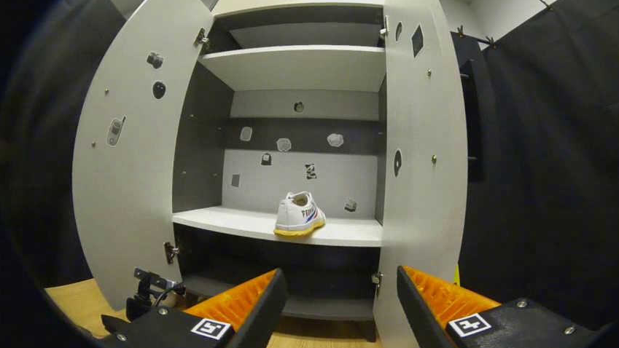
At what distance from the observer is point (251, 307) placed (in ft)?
0.335

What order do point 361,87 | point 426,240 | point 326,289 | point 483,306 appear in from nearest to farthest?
point 483,306, point 426,240, point 326,289, point 361,87

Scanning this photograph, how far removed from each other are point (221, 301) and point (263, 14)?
0.714 m

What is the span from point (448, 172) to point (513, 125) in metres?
0.947

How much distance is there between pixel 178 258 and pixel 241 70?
1.954ft

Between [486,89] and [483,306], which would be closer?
[483,306]

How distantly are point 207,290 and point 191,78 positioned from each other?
23.47 inches

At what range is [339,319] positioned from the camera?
0.393m

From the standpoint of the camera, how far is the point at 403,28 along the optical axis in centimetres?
26.9

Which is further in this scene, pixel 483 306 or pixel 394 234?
pixel 394 234

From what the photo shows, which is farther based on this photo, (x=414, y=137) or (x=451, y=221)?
(x=414, y=137)

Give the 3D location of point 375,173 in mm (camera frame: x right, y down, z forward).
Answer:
(204, 0, 708)

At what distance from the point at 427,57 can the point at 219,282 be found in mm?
667

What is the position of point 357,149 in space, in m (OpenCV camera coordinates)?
(0.151, -0.087, 0.718)

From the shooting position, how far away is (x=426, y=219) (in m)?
0.204

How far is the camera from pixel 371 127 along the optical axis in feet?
2.354

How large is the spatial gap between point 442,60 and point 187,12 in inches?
22.77

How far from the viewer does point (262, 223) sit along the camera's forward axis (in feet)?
1.777

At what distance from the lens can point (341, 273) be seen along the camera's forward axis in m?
0.630

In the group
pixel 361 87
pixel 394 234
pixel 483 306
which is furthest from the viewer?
pixel 361 87

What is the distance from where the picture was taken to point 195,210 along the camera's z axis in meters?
0.606

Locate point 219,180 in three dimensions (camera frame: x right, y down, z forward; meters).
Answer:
(-0.303, 0.026, 0.739)

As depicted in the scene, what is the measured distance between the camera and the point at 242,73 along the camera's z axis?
0.616m
